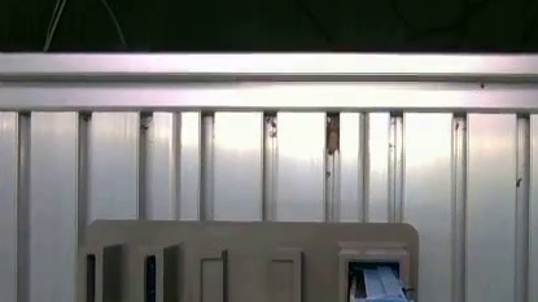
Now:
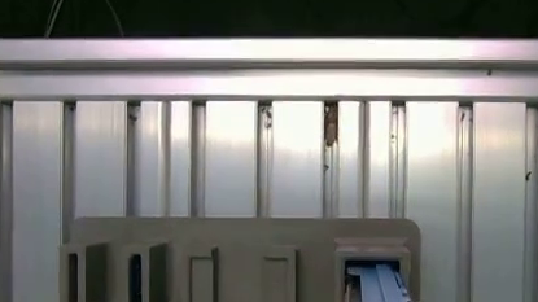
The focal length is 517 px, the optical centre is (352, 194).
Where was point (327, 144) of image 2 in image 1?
[329, 152]
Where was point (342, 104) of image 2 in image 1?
[344, 115]
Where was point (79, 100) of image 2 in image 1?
[95, 111]
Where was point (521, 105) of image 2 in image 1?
[512, 116]
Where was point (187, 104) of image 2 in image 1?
[196, 115]
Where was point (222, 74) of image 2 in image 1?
[230, 86]
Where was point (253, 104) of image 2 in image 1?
[259, 115]
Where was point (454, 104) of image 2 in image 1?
[449, 115]
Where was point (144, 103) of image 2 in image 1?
[156, 113]
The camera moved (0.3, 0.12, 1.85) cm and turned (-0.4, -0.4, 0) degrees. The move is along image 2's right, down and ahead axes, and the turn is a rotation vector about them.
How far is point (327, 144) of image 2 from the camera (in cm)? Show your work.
Match in image 1: (329, 152)
Lens distortion: small
Corrected for the turn = (329, 152) rotated by (0.4, 0.4, 0) degrees = (333, 148)
Parallax in x = 333 - 327 = 6 px, too small to triangulate
Depth by eye: about 30.9 cm
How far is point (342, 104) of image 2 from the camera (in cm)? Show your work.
Match in image 1: (344, 115)
Lens distortion: small
Corrected for the turn = (344, 115) rotated by (0.4, 0.4, 0) degrees = (348, 111)
Parallax in y = 111 - 104 = 7 px, too small to triangulate
Depth by eye: about 30.7 cm
